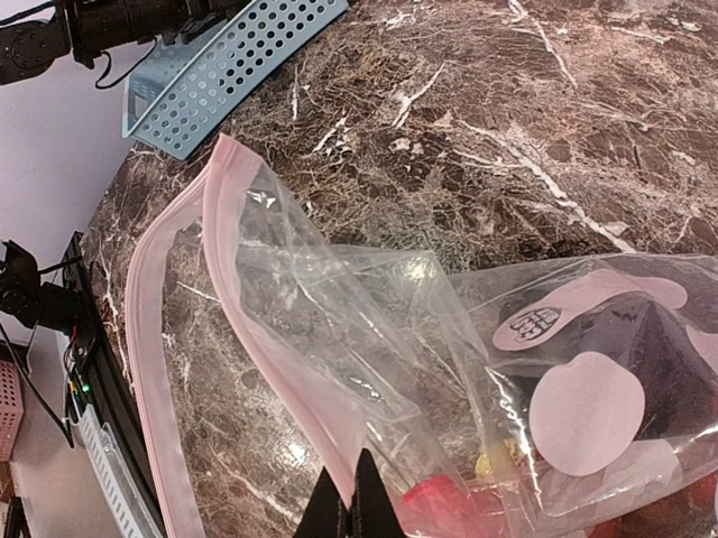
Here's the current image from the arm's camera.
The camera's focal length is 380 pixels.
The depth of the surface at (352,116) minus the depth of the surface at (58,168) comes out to -21.8 cm.
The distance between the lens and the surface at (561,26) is 22.4 cm.
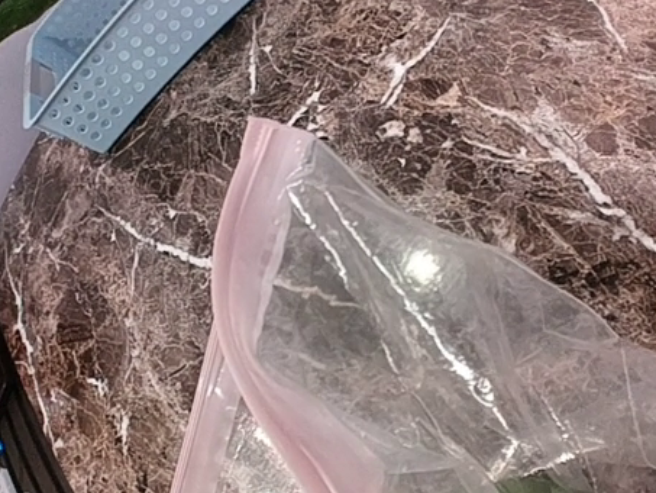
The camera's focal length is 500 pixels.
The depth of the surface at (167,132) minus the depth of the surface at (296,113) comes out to 7.4 cm.
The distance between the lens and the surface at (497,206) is 21.9 cm.
